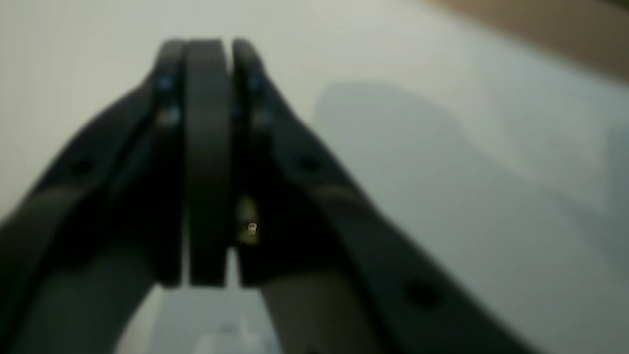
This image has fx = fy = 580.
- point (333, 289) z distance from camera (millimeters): 75
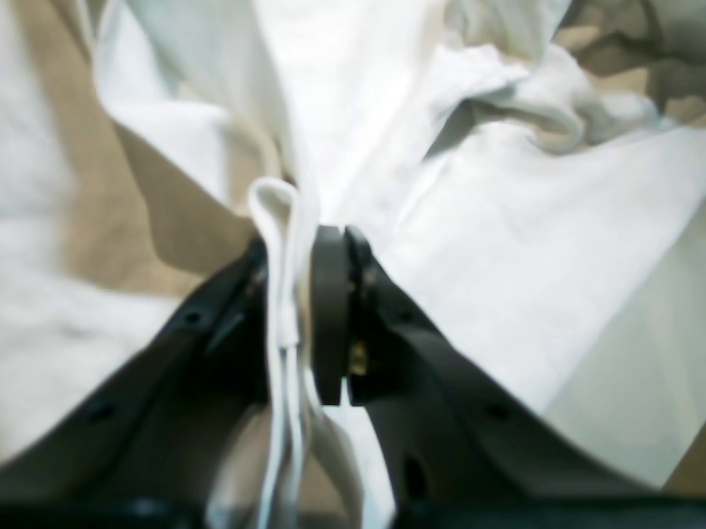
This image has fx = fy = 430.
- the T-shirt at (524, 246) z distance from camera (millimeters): 163
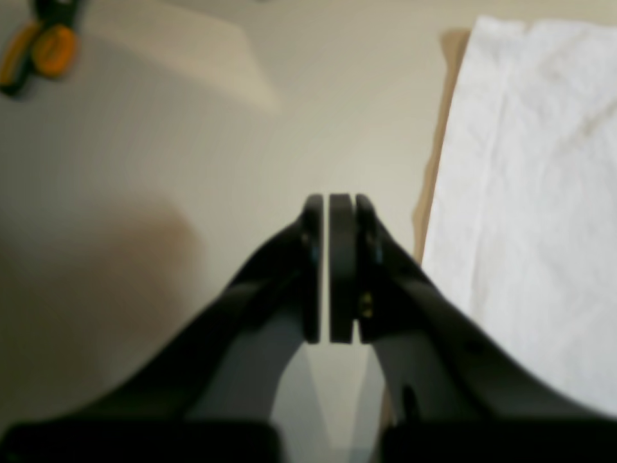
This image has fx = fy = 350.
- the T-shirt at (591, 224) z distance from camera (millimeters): 176
